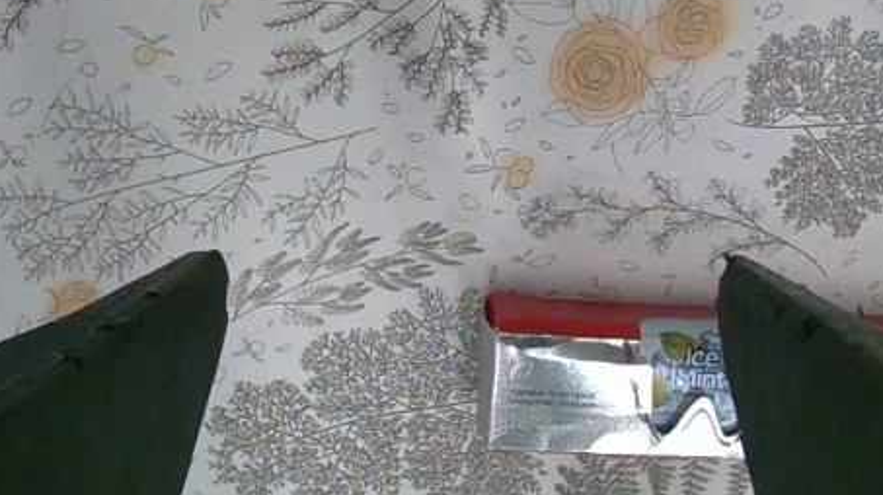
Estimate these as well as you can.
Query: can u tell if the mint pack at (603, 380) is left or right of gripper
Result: right
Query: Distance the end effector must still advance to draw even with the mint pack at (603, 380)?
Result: about 57 millimeters
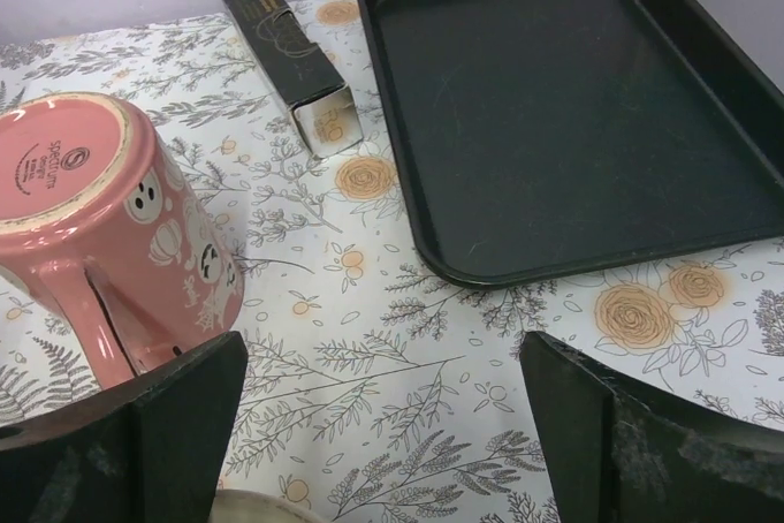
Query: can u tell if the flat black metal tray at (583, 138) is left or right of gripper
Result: right
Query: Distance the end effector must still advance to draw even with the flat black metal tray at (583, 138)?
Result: about 204 millimeters
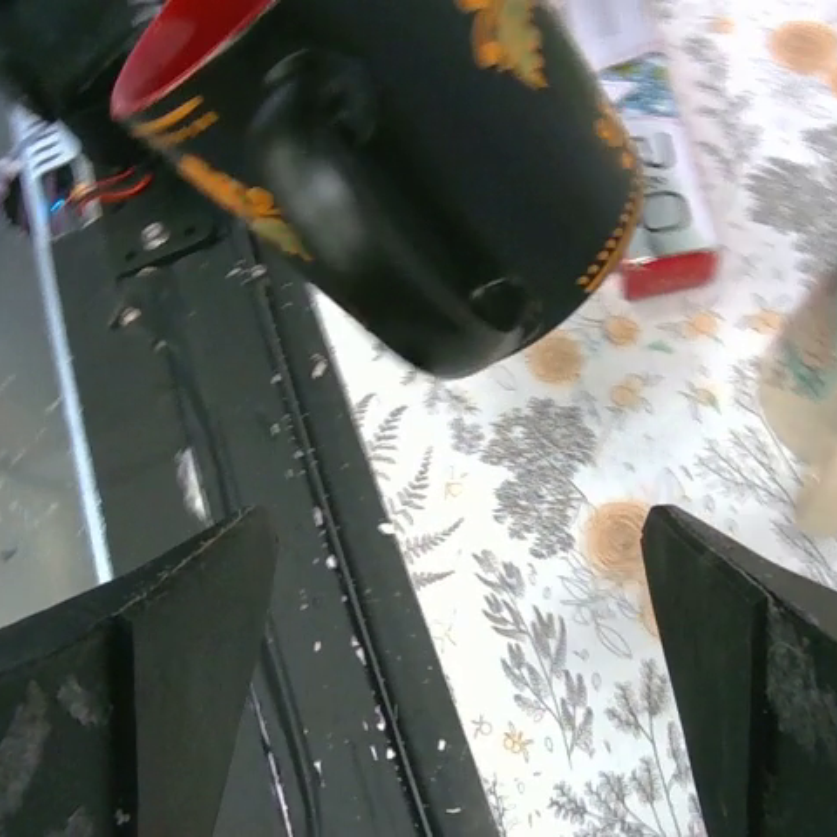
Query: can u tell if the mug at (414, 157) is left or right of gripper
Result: left
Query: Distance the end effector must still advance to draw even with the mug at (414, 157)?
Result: about 75 millimeters
